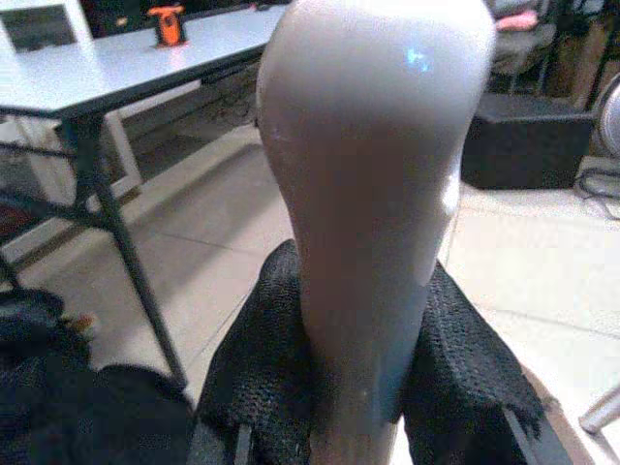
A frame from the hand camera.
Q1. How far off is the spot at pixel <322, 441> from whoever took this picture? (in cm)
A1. ~7.3 centimeters

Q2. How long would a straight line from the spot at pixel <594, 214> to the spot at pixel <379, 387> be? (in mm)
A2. ~1591 millimeters

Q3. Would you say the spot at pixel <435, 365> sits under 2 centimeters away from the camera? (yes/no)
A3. No

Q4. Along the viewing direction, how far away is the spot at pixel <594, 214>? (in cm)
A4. ~134.1 centimeters

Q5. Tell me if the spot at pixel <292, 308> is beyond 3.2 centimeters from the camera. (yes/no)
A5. Yes

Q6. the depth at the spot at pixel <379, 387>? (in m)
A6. ~0.064 meters

